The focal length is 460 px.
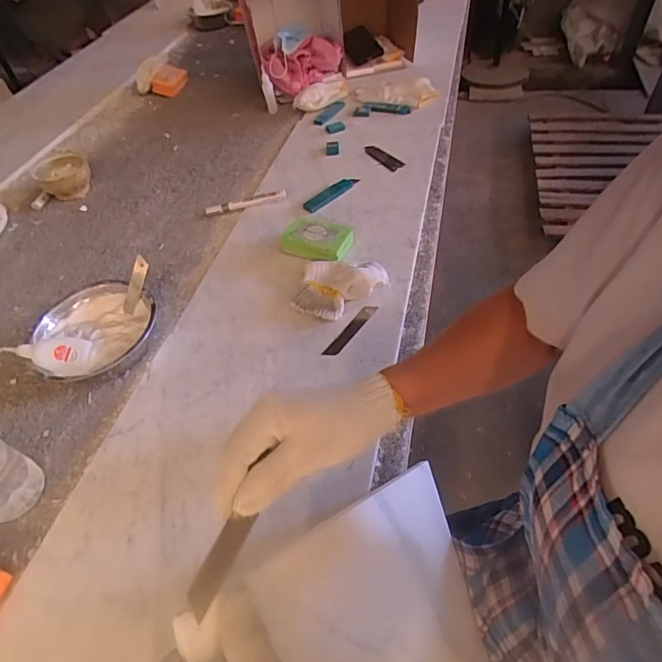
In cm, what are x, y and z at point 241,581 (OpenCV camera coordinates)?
(-5.9, 16.6, 30.2)

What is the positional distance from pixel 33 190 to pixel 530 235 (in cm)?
172.3

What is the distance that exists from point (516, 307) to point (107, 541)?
438 mm

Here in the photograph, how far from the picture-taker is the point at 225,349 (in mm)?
583

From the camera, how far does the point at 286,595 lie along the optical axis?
32.0cm

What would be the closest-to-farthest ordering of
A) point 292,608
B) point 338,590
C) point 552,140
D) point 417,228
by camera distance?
point 292,608, point 338,590, point 417,228, point 552,140

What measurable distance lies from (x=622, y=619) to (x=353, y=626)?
0.701ft

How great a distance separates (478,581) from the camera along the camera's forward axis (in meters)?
0.460

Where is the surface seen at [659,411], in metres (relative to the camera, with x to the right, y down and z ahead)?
(0.151, 0.037, 0.209)

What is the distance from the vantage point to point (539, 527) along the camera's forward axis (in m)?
0.267

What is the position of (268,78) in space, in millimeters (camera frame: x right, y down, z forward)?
(-137, -554, 1001)

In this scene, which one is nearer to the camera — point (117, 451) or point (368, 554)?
point (368, 554)

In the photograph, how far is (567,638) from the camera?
24.1 cm

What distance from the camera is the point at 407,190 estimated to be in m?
0.784

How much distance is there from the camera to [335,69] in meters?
1.064

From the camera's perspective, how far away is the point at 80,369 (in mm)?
547

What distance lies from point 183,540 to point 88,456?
6.32 inches

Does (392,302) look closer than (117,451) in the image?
No

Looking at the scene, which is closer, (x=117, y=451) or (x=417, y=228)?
(x=117, y=451)

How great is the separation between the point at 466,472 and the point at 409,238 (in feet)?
2.430

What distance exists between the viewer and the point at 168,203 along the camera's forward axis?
0.822m

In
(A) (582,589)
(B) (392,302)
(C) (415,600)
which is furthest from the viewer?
(B) (392,302)

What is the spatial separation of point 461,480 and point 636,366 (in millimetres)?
1038
